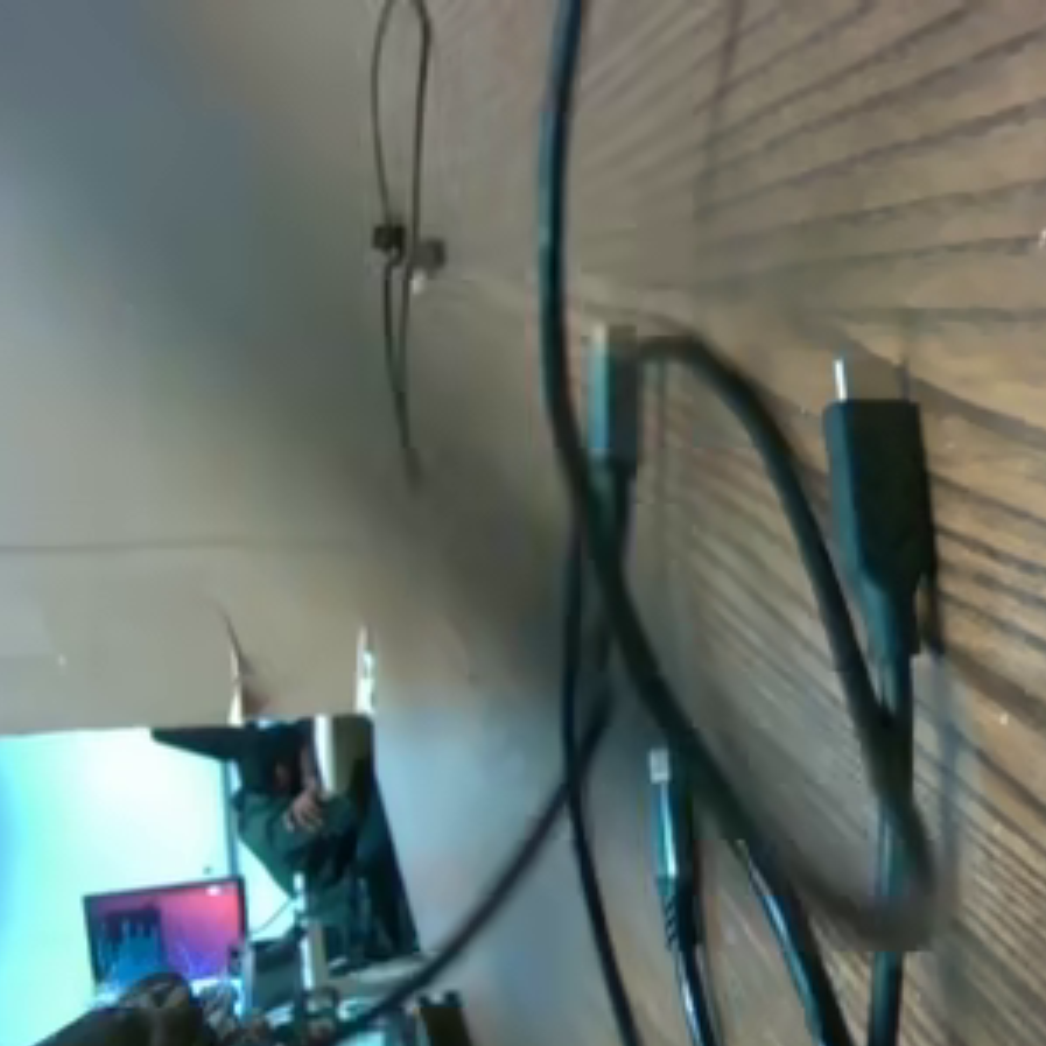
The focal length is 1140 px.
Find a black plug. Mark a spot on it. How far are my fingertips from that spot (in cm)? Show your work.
Where the fingertips would meet: at (680, 1041), depth ~ 9.5 cm
Black plug: at (876, 439), depth ~ 15.3 cm
Ahead = object depth - fingertip depth = 15.3 - 9.5 = 5.8 cm
Right of the fingertips ~ 2.6 cm
Down from the fingertips ~ -6.0 cm
Straight-line distance = sqrt(ahead**2 + right**2 + down**2) = sqrt(5.8**2 + 2.6**2 + (-6.0)**2) = 8.7 cm
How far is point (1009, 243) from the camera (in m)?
0.133
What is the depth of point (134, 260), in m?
0.864
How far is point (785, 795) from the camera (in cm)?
19.6
